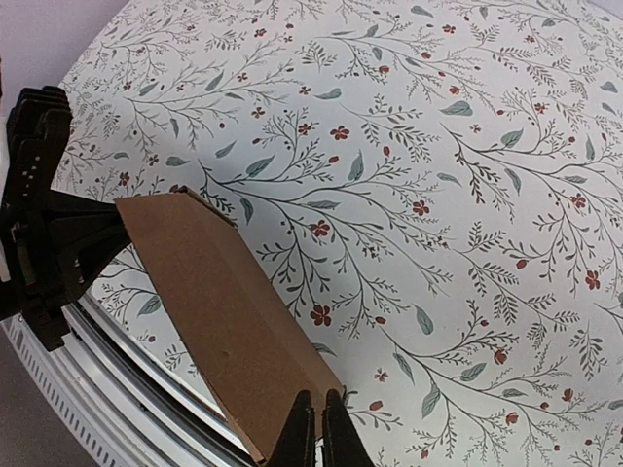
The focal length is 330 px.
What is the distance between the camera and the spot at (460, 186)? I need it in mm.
271 millimeters
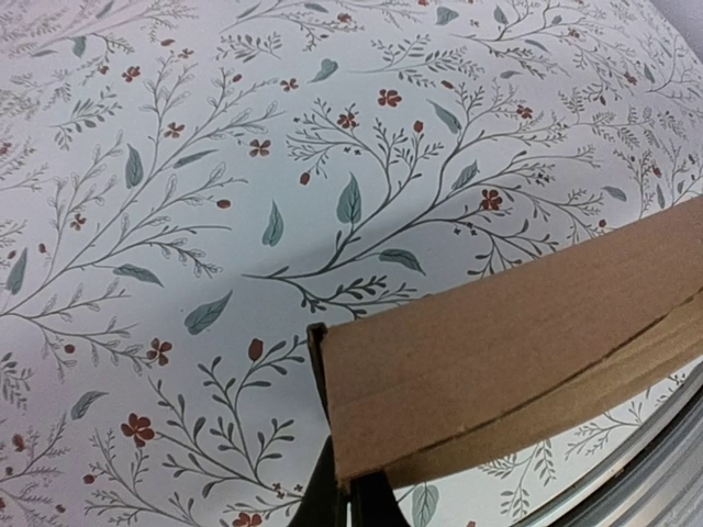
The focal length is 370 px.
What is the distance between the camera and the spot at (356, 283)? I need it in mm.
199 millimeters
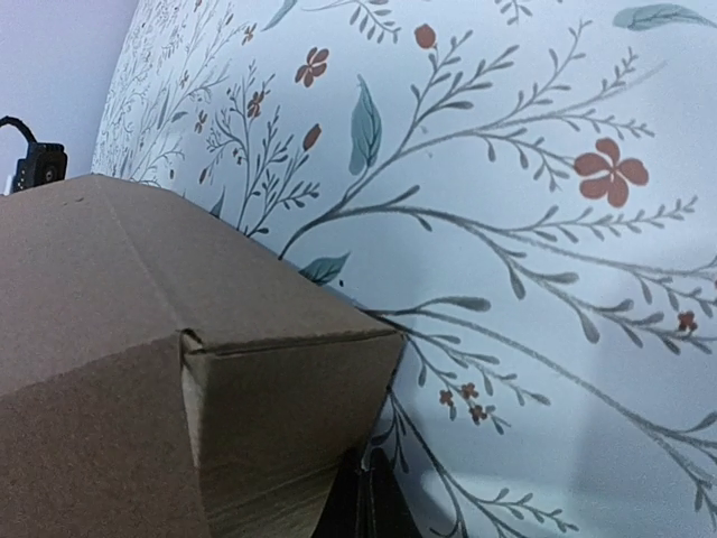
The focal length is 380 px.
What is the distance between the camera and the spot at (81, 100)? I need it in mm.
487 millimeters
